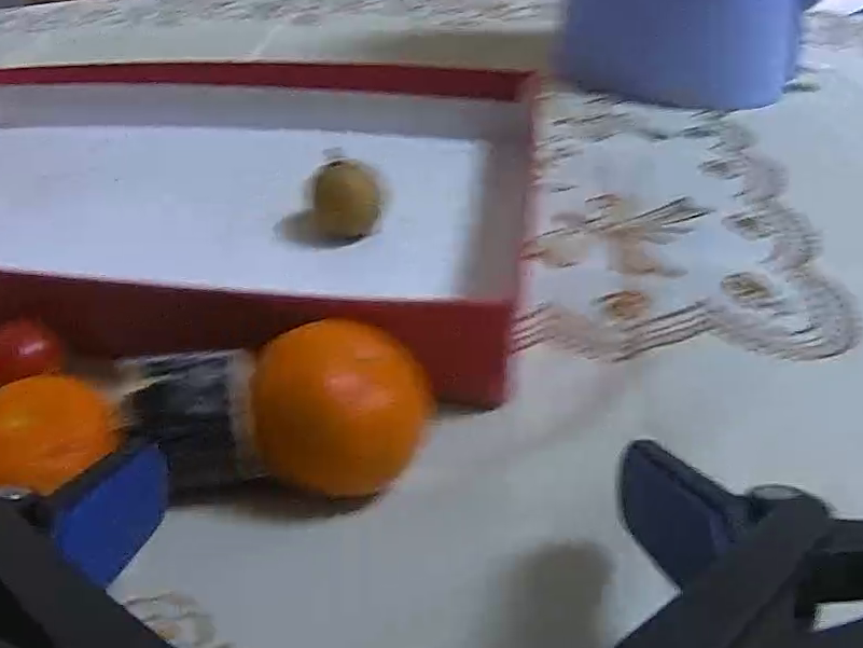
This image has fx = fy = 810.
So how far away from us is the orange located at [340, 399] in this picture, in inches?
7.0 in
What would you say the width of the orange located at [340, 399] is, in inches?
1.6 in
